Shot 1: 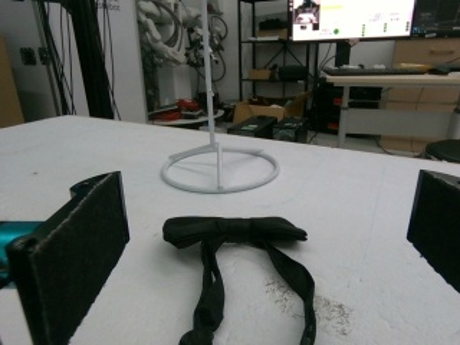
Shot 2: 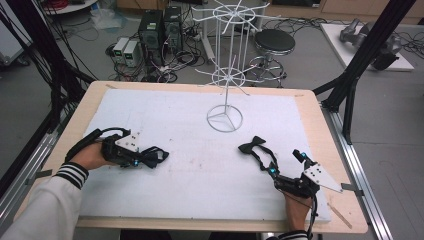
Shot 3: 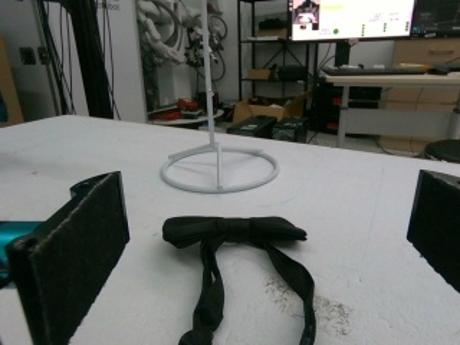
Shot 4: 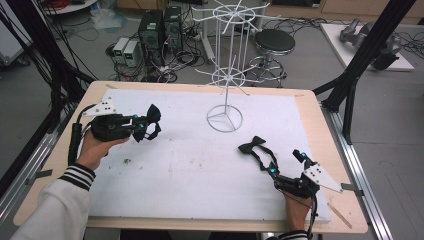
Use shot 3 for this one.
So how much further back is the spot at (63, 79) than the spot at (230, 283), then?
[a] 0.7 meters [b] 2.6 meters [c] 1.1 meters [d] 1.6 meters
[d]
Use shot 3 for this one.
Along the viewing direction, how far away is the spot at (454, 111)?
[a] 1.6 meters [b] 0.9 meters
[a]
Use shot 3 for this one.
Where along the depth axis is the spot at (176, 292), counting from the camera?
0.2 meters
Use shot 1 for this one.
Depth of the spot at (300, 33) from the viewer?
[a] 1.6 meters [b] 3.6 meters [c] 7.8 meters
[a]
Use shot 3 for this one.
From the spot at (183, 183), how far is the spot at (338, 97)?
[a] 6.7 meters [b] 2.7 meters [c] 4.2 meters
[b]
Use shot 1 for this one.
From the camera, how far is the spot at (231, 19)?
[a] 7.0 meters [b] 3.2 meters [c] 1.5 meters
[b]
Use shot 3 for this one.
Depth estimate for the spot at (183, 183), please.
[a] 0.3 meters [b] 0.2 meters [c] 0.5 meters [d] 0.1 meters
[a]
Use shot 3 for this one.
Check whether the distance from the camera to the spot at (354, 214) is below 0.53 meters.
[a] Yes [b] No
[a]
